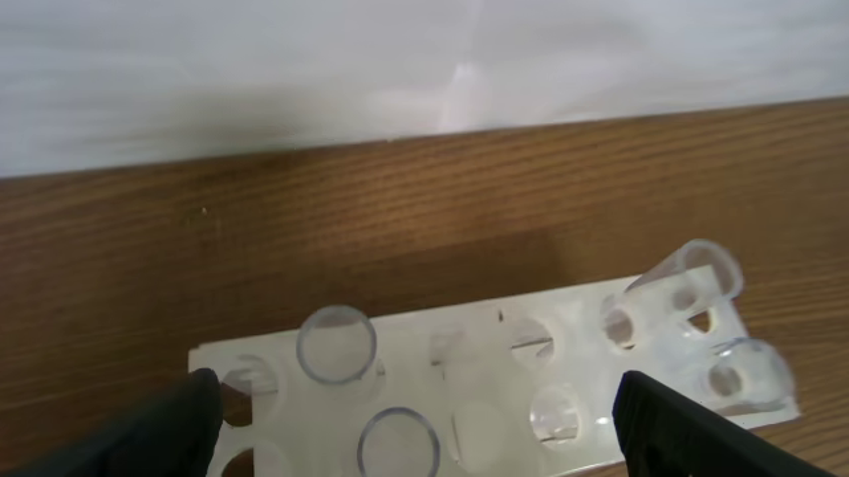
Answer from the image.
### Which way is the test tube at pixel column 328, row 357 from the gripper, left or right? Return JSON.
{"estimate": "left"}

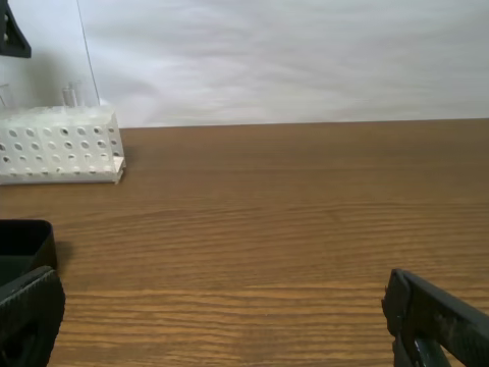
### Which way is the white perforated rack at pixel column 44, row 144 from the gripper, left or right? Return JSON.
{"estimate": "left"}

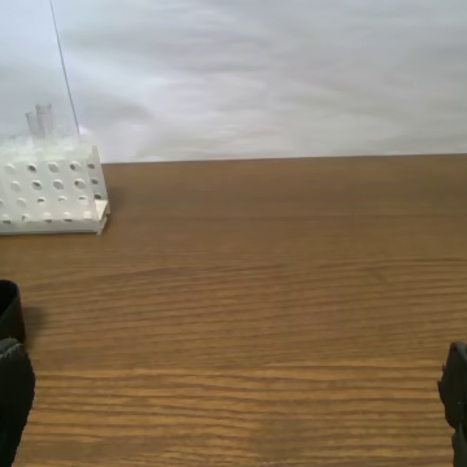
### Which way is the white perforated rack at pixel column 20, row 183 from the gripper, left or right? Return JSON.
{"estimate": "left"}

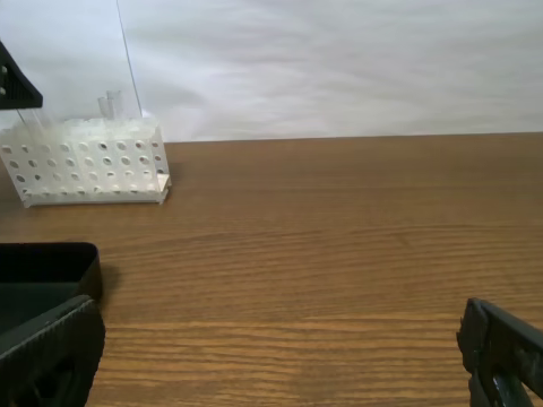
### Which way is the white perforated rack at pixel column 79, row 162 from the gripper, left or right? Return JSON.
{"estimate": "left"}

